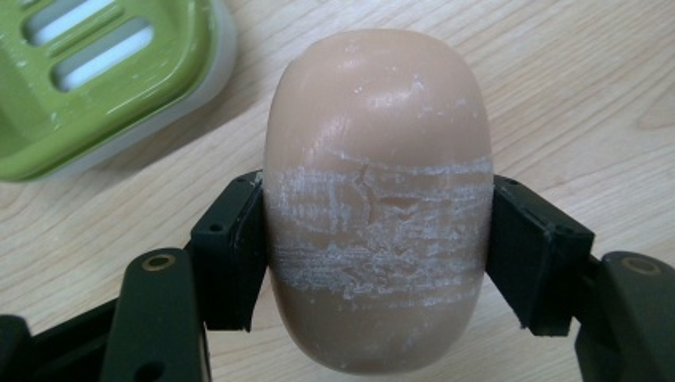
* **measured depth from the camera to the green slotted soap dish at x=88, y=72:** 12.4 centimetres.
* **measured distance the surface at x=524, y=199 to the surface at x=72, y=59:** 15.2 centimetres.
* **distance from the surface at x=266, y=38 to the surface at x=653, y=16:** 13.5 centimetres.
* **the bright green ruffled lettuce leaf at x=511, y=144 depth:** Not in this picture.
